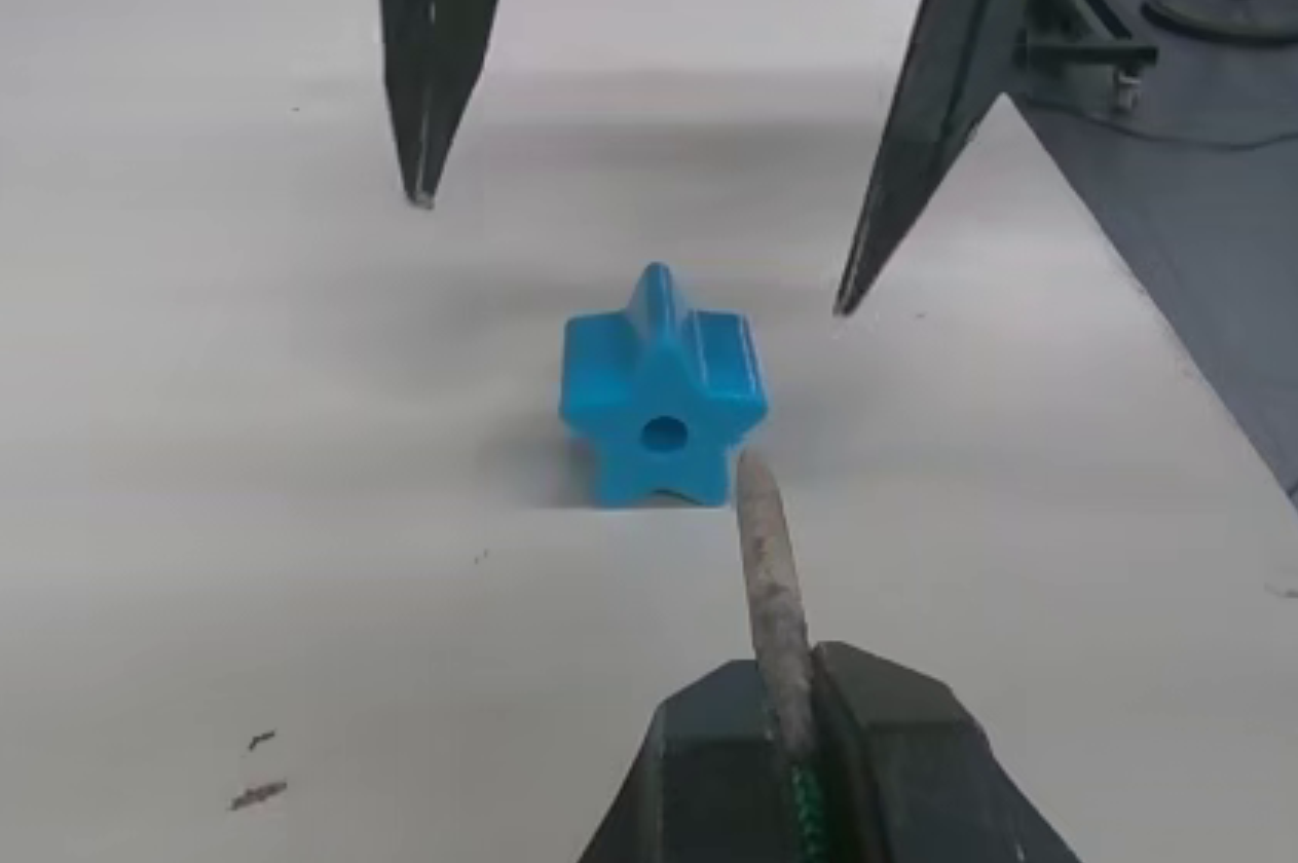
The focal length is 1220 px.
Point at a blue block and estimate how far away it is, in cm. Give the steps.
Pixel: (655, 405)
Endpoints: (662, 266), (662, 497)
Apparent span = 497 − 266 = 231 px
Actual span ≈ 3.9 cm
Distance from the camera = focal length × actual span ÷ apparent span = 1220 × 3.9 ÷ 231 = 20.6 cm
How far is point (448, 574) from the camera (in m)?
0.194
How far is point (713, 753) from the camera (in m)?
0.078
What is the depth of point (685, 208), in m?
0.294
